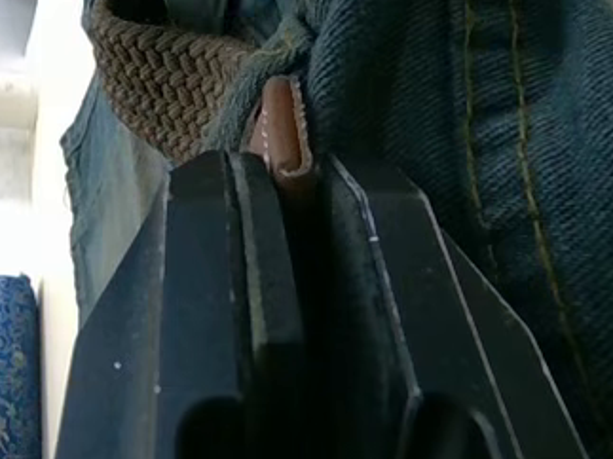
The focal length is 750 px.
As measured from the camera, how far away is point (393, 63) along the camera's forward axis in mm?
101

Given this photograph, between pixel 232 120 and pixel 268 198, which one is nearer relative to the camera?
pixel 268 198

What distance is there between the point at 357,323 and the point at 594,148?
0.042m

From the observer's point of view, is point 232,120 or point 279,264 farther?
point 232,120

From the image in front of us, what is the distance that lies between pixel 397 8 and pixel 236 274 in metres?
0.052

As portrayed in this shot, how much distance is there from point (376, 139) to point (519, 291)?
0.026m

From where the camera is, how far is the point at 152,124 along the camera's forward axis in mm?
169

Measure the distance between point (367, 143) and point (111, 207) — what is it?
1.102ft

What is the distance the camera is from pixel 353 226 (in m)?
0.072

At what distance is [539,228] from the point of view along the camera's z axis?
0.308 feet

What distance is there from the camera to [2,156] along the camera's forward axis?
774 millimetres

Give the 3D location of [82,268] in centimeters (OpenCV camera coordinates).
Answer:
(-14.4, 2.5, 46.5)

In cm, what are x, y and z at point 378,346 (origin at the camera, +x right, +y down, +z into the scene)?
(0.6, 1.0, 6.4)

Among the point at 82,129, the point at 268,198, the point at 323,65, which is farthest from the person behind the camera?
the point at 82,129

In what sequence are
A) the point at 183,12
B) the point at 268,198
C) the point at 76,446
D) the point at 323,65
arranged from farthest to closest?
the point at 183,12
the point at 323,65
the point at 268,198
the point at 76,446

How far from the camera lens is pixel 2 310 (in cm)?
63.1

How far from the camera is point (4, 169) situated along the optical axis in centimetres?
76.7

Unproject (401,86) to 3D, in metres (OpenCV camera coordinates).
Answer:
(0.013, -0.020, 0.101)

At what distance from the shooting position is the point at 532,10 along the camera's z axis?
0.105 m

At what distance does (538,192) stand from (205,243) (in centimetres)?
4.7

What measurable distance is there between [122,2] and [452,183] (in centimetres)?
11.5

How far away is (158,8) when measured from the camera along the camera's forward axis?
0.181 metres
